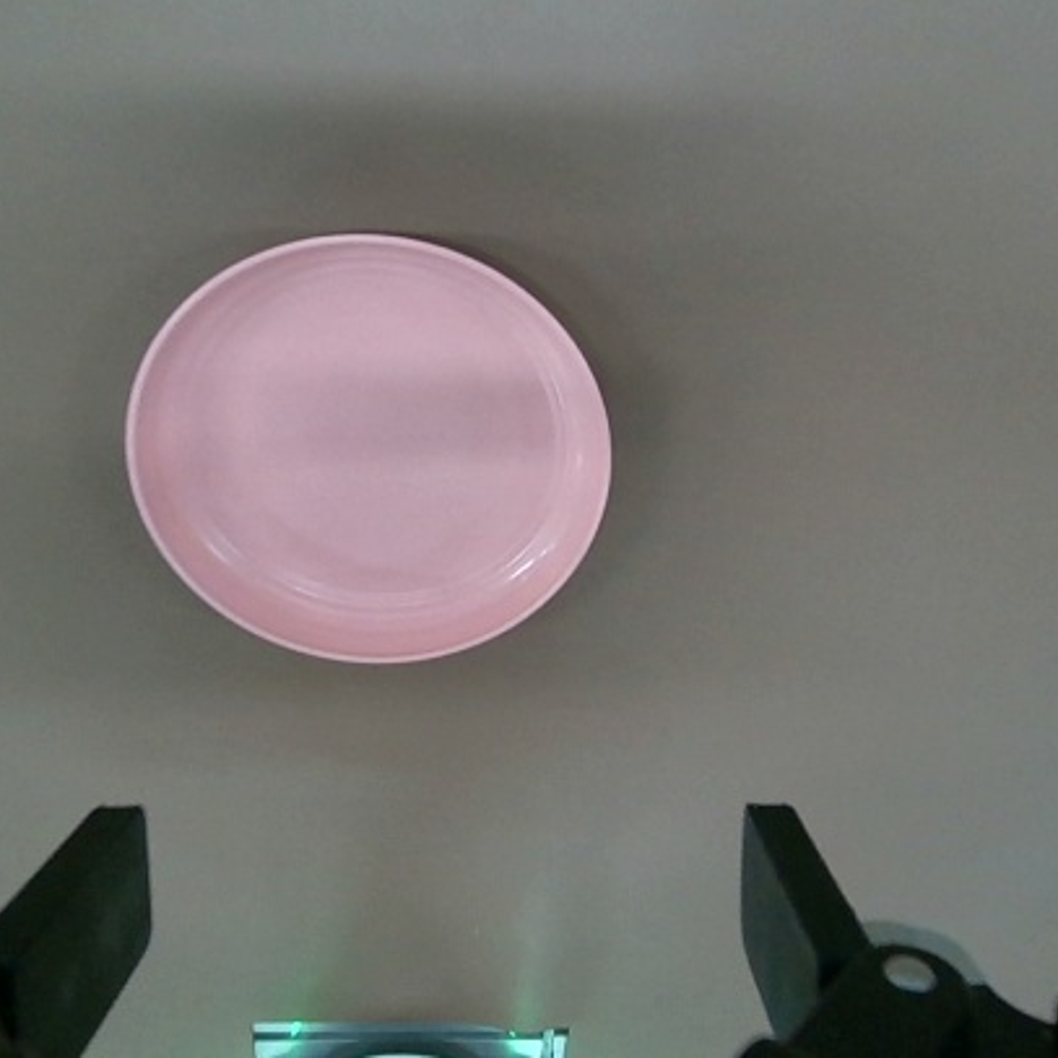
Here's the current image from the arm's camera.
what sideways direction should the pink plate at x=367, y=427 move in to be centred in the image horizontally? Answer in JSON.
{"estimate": "right"}

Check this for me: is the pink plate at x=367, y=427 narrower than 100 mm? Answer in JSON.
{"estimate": false}

